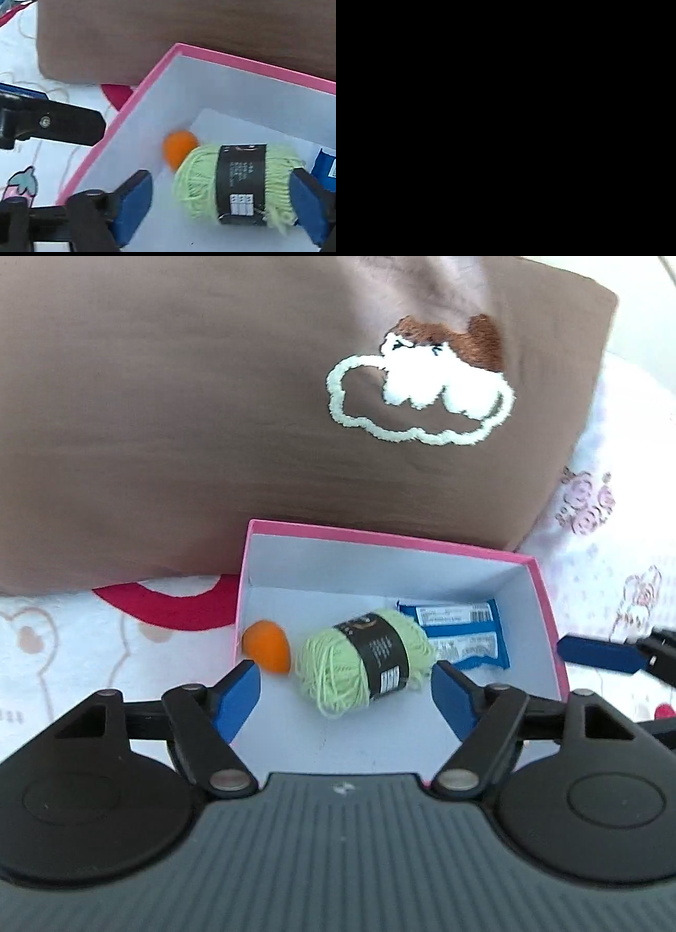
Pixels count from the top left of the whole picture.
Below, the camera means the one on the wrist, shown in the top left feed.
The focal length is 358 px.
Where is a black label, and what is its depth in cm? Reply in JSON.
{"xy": [237, 184], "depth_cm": 29.4}
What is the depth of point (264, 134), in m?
0.398
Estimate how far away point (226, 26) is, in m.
0.343
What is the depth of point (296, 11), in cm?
29.8
